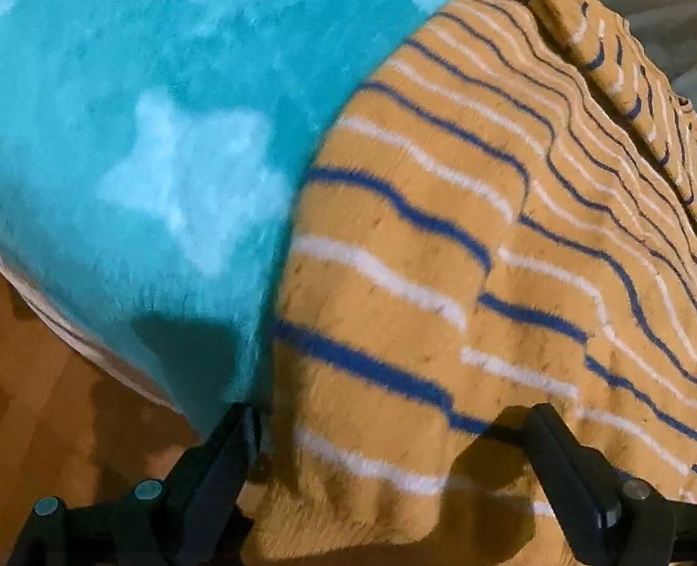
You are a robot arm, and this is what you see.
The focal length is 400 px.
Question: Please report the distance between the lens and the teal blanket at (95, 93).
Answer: I'd say 9.4 cm.

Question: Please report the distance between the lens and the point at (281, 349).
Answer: I'd say 9.1 cm.

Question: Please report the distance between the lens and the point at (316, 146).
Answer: I'd say 11.7 cm.

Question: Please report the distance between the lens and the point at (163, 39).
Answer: I'd say 10.7 cm.

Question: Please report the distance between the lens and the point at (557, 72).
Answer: I'd say 17.5 cm.

